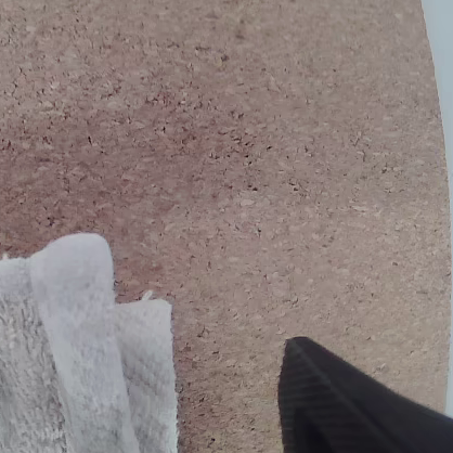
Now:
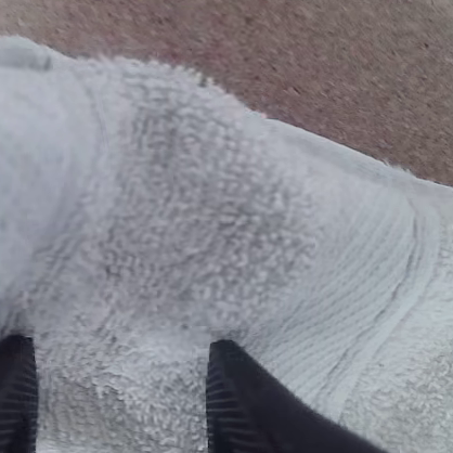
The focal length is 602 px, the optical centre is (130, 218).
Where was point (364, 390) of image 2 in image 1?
out of view
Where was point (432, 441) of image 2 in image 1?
out of view
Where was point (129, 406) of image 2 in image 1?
out of view
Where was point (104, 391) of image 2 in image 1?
out of view
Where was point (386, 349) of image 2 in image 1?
out of view
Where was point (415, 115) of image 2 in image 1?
out of view
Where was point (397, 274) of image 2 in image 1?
out of view
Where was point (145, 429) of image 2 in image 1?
out of view
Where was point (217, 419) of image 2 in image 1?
on the gripper
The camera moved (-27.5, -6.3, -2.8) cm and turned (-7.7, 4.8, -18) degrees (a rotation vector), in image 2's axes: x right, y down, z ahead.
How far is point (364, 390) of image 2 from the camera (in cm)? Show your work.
Match in image 1: out of view, so can't triangulate
Depth by eye ≈ 14.3 cm
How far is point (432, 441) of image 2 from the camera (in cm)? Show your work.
Match in image 1: out of view, so can't triangulate
Depth by eye ≈ 14.6 cm
